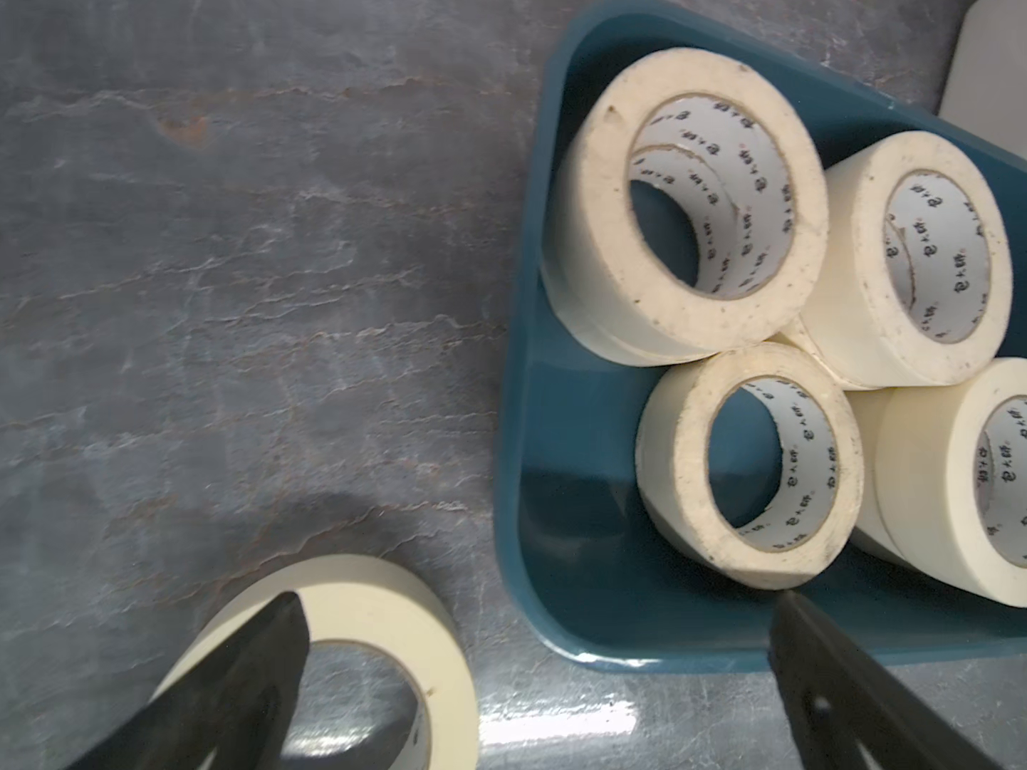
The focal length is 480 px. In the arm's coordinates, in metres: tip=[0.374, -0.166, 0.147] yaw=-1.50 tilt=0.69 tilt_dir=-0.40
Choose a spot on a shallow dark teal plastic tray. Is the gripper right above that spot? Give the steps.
Shallow dark teal plastic tray: pixel (580, 563)
Going straight down, the gripper lands at: (432, 504)
Error right in the picture ≈ 0.069 m
Error up in the picture ≈ -0.029 m
Picture right, in the arm's axes = (cos(yaw), sin(yaw)) = (cos(-1.50), sin(-1.50)) = (0.071, -0.997)
Picture up, in the arm's axes = (-sin(yaw), cos(yaw)) = (0.997, 0.071)
Move = error right · picture right + error up · picture up = 0.069 · (0.071, -0.997) + (-0.029) · (0.997, 0.071) = (-0.024, -0.071) m
Goal = tip + move = (0.374, -0.166) + (-0.024, -0.071) = (0.350, -0.237) m
Distance to move = √((-0.024)² + (-0.071)²) = 0.075 m
Lined up (within 0.02 m)? 0.075 ≥ 0.02, so no
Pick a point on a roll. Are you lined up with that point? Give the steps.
Roll: pixel (789, 543)
Going straight down, the gripper lands at: (432, 504)
Error right in the picture ≈ 0.168 m
Error up in the picture ≈ -0.022 m
Picture right, in the arm's axes = (cos(yaw), sin(yaw)) = (cos(-1.50), sin(-1.50)) = (0.071, -0.997)
Picture up, in the arm's axes = (-sin(yaw), cos(yaw)) = (0.997, 0.071)
Move = error right · picture right + error up · picture up = 0.168 · (0.071, -0.997) + (-0.022) · (0.997, 0.071) = (-0.010, -0.169) m
Goal = tip + move = (0.374, -0.166) + (-0.010, -0.169) = (0.364, -0.335) m
Distance to move = √((-0.010)² + (-0.169)²) = 0.169 m
Lined up (within 0.02 m)? 0.169 ≥ 0.02, so no
